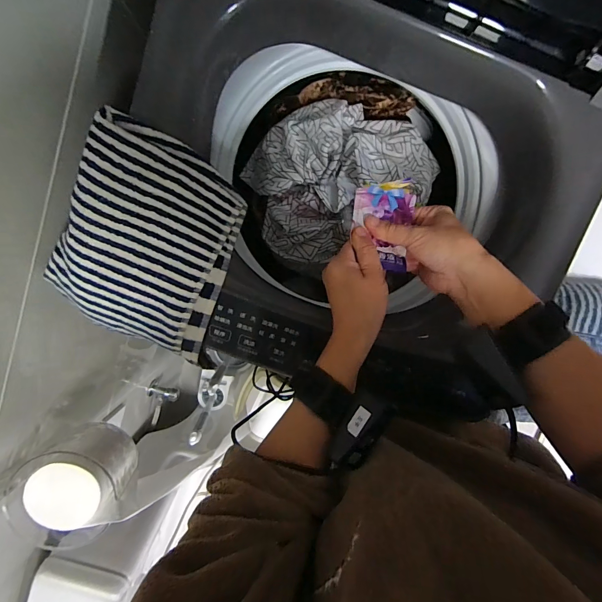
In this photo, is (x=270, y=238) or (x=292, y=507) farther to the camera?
(x=270, y=238)

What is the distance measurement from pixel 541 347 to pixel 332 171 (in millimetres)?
360

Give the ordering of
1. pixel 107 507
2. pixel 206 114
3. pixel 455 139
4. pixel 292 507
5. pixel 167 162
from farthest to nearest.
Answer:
1. pixel 455 139
2. pixel 107 507
3. pixel 206 114
4. pixel 167 162
5. pixel 292 507

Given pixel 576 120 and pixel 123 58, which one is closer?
pixel 576 120

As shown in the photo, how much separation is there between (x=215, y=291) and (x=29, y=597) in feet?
1.974

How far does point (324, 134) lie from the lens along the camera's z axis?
0.504 m

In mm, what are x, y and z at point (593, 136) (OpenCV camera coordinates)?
(300, -168, 354)

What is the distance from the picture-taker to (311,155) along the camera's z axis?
51.4cm

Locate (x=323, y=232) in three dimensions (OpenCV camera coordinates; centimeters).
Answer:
(3.5, -10.6, 53.7)

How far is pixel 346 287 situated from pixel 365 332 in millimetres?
46

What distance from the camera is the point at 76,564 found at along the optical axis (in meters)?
0.576

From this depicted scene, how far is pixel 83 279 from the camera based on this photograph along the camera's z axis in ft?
1.118

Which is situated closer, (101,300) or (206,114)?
(101,300)

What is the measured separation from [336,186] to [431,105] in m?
0.162

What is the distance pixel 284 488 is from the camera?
27.5cm

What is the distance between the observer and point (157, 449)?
1.024 metres

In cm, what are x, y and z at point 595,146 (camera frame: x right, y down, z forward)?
(30.2, -15.9, 35.5)

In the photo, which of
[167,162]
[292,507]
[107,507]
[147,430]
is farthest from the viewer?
[147,430]

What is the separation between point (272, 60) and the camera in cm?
42.0

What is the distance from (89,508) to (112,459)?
0.193 ft

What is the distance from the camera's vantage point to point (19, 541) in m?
0.494

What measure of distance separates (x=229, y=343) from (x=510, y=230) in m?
0.367

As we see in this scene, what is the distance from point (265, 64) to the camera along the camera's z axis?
1.379ft
